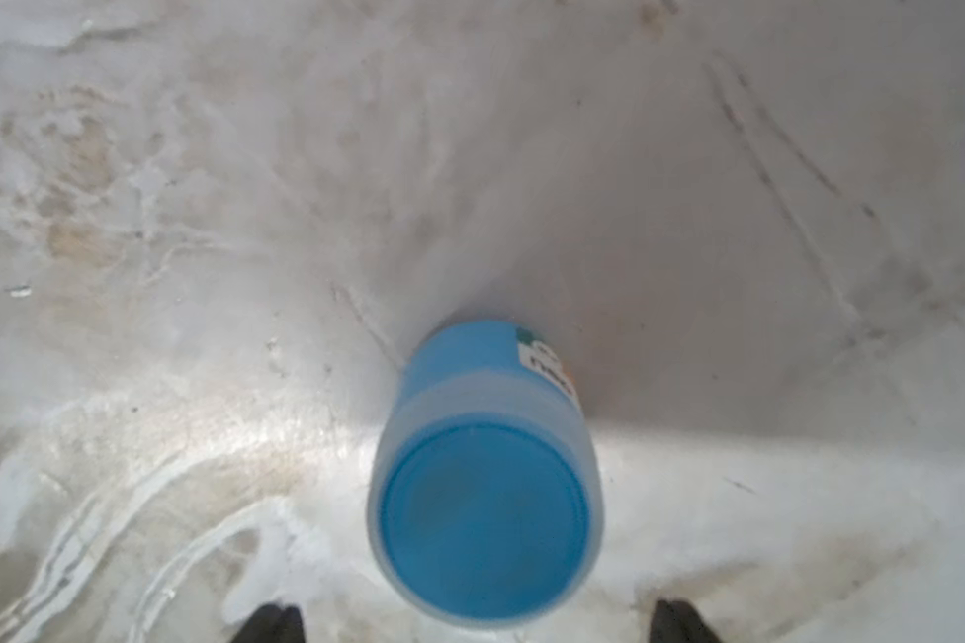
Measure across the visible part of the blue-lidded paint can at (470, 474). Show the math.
Real size ≈ 3.1 cm
Opposite edges: (374, 474), (597, 474)
Apparent size = 597 - 374 = 223 px
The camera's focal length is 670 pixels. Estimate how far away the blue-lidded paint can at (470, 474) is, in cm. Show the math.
Depth = focal length · real size / apparent size = 670 · 3.1 / 223 = 9.3 cm
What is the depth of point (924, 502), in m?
0.13
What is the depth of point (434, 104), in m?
0.11
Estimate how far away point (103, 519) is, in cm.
13.2
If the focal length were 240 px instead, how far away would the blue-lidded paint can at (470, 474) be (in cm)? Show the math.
Depth = focal length · real size / apparent size = 240 · 3.1 / 223 = 3.3 cm
